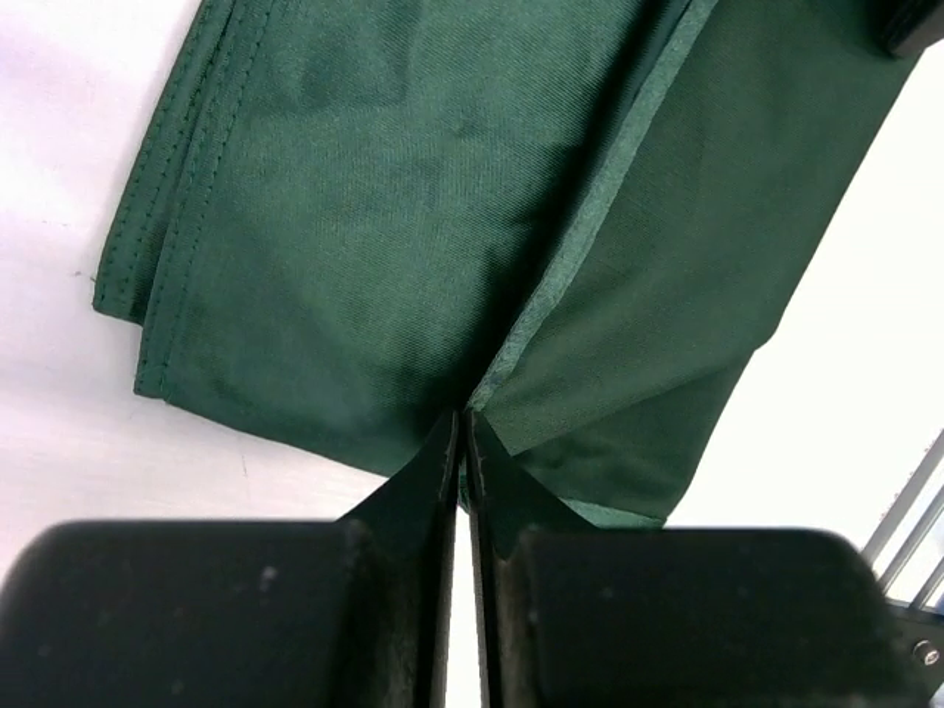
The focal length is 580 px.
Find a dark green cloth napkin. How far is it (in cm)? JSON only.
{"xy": [546, 214], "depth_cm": 15.4}
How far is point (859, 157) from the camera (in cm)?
16.9
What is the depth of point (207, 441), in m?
0.154
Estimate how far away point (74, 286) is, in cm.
13.3
